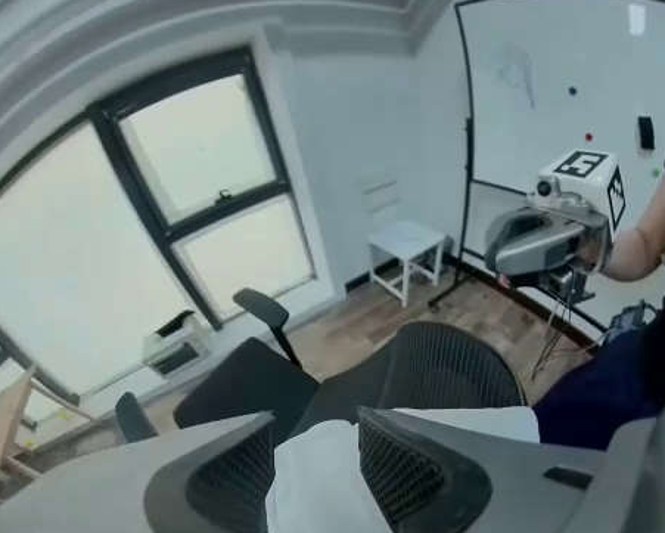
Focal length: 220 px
Prompt: Tell me how far into the scene the spot at pixel (x=127, y=242) sits, measured from the camera. Give it in meters. Round it.
Response: 1.06 m.

Prompt: need distance the spot at pixel (x=328, y=347) to the spot at pixel (x=401, y=177)
Give it in meters. Round it.
Response: 1.31 m.

Prompt: What's the 3D distance the spot at pixel (x=512, y=236) to the spot at pixel (x=305, y=365), in meters? Round it.
Response: 1.31 m.

